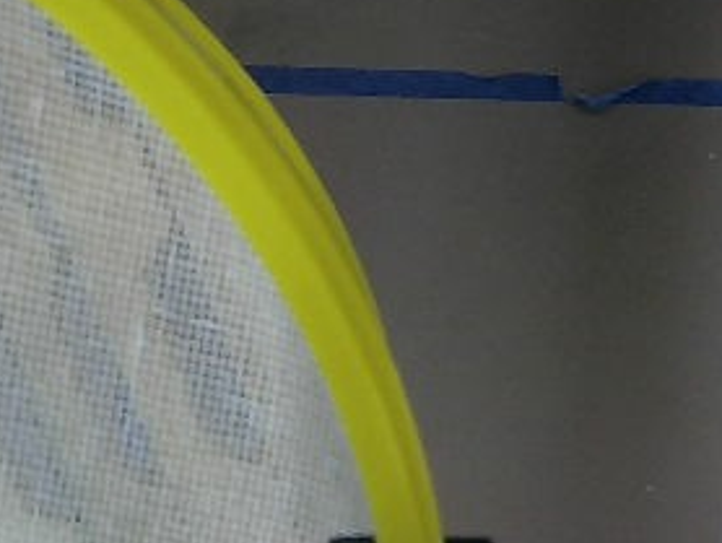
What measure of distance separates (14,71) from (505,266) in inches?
9.68

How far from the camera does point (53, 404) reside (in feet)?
0.859

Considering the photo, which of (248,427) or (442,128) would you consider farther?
(442,128)

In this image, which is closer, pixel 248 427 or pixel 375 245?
pixel 248 427

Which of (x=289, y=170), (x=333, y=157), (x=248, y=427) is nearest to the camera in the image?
(x=289, y=170)

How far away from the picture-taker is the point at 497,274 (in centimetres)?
45.2

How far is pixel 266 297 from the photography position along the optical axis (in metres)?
0.231

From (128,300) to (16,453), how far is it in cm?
4.6

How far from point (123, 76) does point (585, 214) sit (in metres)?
0.337

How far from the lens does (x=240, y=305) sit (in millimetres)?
236

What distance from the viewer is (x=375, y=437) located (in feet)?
0.467

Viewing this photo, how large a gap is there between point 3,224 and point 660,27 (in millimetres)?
274

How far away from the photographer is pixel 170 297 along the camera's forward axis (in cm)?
24.6

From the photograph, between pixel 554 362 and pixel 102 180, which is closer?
pixel 102 180

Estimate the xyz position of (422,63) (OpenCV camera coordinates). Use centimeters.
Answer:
(2.2, -7.5, 43.2)

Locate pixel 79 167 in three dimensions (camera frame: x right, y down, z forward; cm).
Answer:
(-5.8, -2.1, 24.7)

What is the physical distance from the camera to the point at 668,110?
448mm

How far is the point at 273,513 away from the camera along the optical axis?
237 mm

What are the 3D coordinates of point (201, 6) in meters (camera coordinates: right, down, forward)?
(-0.056, -0.093, 0.418)

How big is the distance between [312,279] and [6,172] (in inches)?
5.33

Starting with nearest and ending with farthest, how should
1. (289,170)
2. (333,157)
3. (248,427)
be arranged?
(289,170) → (248,427) → (333,157)

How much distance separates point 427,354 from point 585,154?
0.310 ft

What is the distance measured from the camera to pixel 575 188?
0.449 meters
